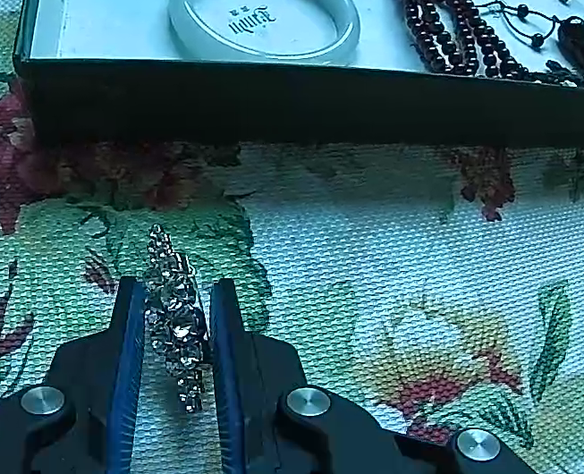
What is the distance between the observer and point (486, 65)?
201mm

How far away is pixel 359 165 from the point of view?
0.565 feet

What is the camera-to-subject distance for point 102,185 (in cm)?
14.8

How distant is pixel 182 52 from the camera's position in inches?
6.83

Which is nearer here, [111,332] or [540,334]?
[111,332]

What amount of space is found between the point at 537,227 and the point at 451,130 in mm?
47

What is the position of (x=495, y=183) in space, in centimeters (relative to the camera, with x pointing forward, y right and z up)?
(18.4, 7.2, 1.6)

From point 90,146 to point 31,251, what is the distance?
0.123ft

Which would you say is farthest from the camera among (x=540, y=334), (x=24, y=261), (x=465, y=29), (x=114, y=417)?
(x=465, y=29)

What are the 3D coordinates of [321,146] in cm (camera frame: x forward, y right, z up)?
(17.2, 1.0, 2.8)

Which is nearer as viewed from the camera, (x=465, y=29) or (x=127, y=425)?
(x=127, y=425)

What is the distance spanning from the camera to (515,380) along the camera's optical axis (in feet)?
0.50

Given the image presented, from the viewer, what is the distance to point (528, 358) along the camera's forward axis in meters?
0.16

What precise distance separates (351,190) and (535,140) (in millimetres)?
82

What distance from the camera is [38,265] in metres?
0.13

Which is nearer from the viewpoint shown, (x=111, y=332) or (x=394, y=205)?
(x=111, y=332)

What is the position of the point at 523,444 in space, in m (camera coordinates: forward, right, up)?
(0.144, 0.070, -0.062)

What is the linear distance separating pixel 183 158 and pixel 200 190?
0.038 feet

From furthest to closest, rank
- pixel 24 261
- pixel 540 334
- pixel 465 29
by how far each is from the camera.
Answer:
1. pixel 465 29
2. pixel 540 334
3. pixel 24 261

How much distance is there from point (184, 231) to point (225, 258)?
13mm

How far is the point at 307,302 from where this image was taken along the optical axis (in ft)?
0.48

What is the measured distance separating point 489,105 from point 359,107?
0.04 m

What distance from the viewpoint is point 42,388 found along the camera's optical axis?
7.9cm
